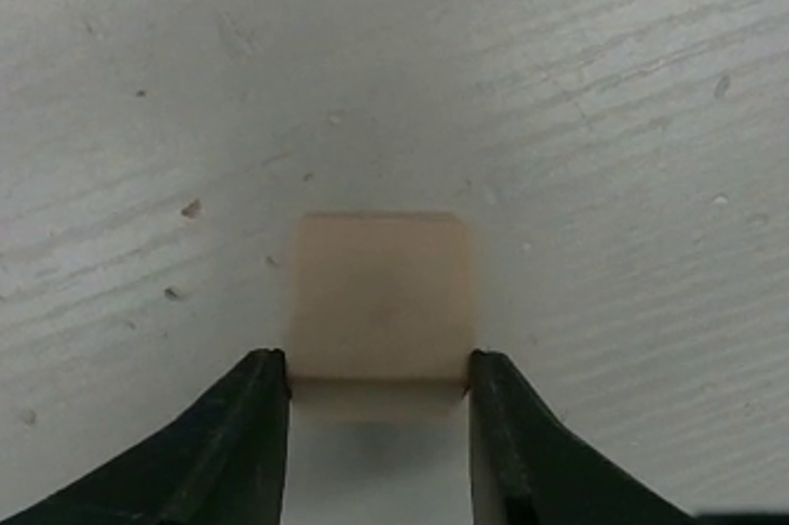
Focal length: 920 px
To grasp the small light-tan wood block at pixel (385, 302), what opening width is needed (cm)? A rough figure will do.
Roughly 3 cm
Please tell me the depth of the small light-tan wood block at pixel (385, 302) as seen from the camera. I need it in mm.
Roughly 149 mm
